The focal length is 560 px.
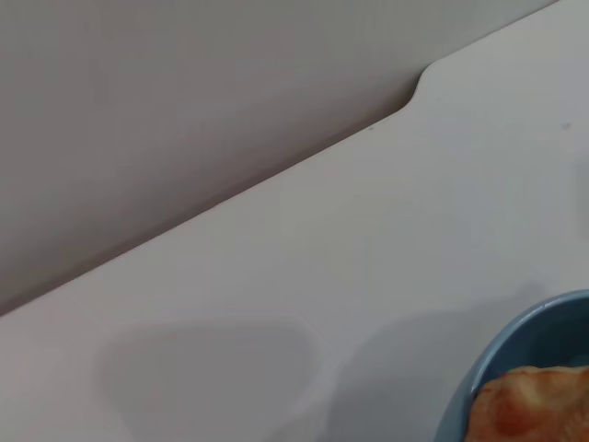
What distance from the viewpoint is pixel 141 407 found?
27.0 cm

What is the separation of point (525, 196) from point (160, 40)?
24.3cm

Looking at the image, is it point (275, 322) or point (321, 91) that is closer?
point (275, 322)

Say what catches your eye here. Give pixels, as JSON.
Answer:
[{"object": "bread", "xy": [534, 409]}]

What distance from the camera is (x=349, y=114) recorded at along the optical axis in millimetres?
407

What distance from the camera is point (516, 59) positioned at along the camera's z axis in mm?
439

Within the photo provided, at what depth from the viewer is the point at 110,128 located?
0.276m

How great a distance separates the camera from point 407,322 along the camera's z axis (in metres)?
0.305

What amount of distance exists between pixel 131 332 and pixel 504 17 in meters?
0.369

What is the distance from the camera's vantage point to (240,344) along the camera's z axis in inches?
11.47

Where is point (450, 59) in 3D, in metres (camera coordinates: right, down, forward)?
(0.124, -0.126, 0.433)

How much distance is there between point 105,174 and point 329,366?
0.154 meters

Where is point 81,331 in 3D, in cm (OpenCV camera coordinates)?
(-10.6, 5.6, 29.0)

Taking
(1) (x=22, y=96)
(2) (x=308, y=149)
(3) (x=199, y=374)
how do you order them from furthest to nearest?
(2) (x=308, y=149)
(3) (x=199, y=374)
(1) (x=22, y=96)

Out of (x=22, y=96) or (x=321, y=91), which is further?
(x=321, y=91)

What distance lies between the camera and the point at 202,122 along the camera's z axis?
314 millimetres

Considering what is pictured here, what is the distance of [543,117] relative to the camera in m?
0.404

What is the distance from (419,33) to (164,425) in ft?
0.968
